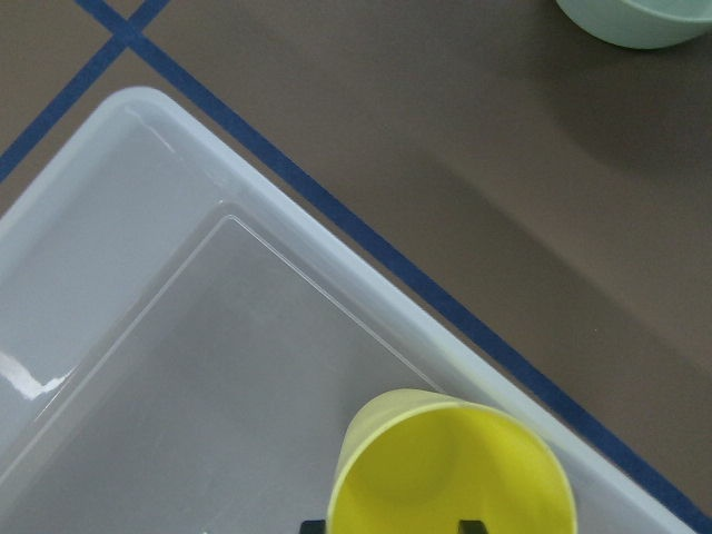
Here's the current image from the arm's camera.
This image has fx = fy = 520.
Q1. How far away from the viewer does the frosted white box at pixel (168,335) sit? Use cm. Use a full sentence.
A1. The depth of the frosted white box at pixel (168,335) is 24.9 centimeters.

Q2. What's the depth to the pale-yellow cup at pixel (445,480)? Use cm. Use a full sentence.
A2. From where the picture was taken, the pale-yellow cup at pixel (445,480) is about 23.2 centimeters away.

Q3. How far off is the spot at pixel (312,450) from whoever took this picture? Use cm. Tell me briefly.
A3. The depth of the spot at pixel (312,450) is 24.2 centimeters.

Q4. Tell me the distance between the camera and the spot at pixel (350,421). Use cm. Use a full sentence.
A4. From the viewpoint of this photo, the spot at pixel (350,421) is 24.3 centimeters away.

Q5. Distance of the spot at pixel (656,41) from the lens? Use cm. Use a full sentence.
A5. Seen from the camera, the spot at pixel (656,41) lies at a depth of 24.1 centimeters.

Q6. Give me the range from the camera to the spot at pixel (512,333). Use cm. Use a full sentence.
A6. From the viewpoint of this photo, the spot at pixel (512,333) is 24.6 centimeters away.

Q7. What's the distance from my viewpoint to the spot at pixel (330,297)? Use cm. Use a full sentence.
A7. The camera sees the spot at pixel (330,297) at a depth of 24.9 centimeters.

